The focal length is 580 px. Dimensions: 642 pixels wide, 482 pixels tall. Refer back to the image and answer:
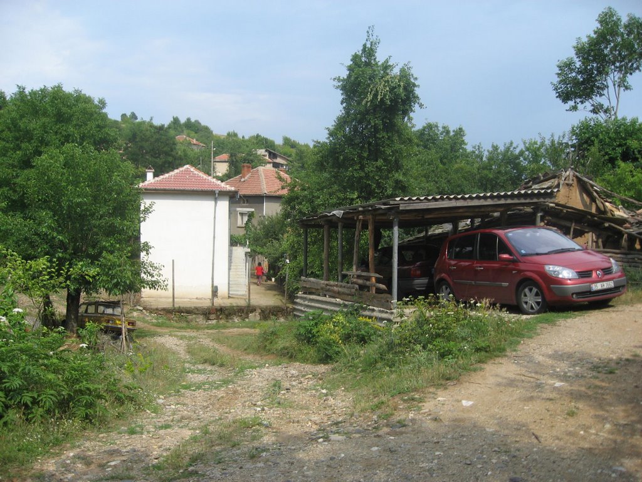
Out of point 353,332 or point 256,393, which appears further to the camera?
point 353,332

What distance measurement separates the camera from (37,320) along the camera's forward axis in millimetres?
10266

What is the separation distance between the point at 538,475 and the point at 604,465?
0.58 metres

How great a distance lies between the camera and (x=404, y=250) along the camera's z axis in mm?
15422

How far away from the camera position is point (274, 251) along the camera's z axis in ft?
108

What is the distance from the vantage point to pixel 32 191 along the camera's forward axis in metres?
17.0

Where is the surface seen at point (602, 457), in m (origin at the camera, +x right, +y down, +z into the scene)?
(2.39, 1.83, 4.93)

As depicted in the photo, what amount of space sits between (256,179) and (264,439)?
134 ft

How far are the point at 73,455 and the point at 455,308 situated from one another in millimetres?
6025

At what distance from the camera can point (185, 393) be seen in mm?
9805

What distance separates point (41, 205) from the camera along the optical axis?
17188 millimetres

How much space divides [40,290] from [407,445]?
22.3 feet

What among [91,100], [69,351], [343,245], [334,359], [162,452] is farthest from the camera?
[91,100]

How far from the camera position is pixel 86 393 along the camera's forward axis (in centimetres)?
743

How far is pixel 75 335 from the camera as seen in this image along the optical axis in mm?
16875

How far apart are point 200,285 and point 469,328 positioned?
803 inches

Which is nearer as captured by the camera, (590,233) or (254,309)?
(590,233)

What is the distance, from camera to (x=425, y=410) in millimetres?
6844

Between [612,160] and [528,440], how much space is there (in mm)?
24953

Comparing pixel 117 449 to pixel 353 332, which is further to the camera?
pixel 353 332

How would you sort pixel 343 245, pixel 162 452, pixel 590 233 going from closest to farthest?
pixel 162 452, pixel 590 233, pixel 343 245

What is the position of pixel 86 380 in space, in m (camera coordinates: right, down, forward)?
(-3.06, 1.81, 7.56)

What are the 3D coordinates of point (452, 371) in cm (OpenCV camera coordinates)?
(179, 177, 789)
